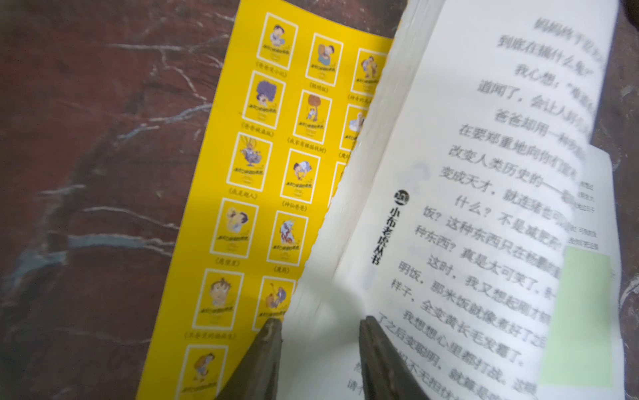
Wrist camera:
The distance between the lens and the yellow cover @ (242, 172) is 0.096 m.
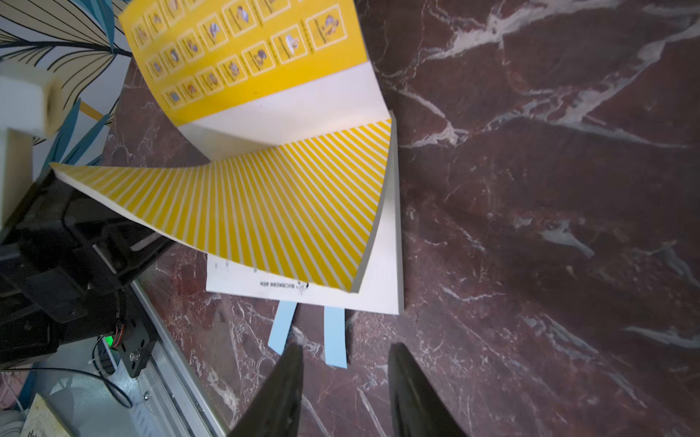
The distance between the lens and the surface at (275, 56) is 0.165 m.
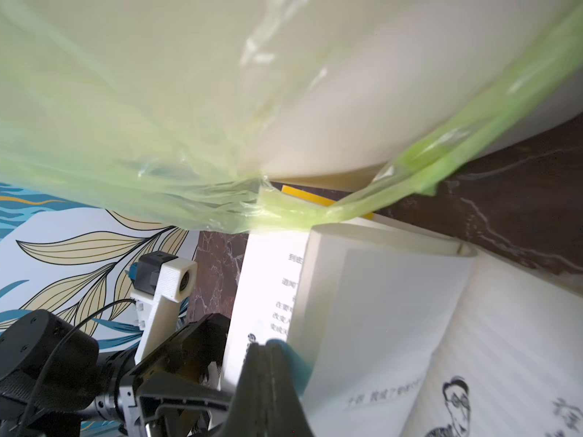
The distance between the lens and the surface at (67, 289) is 0.484 m.
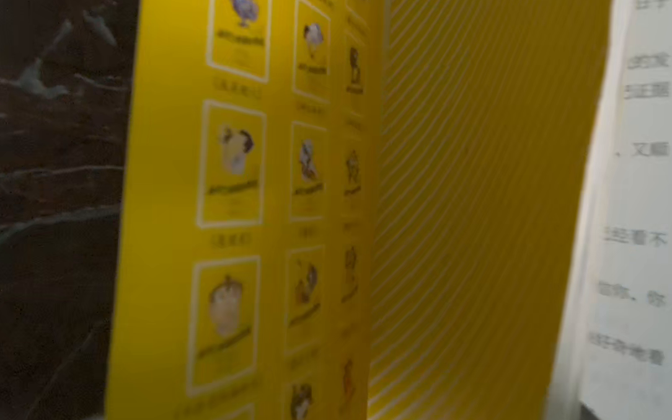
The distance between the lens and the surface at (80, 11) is 0.111 m.
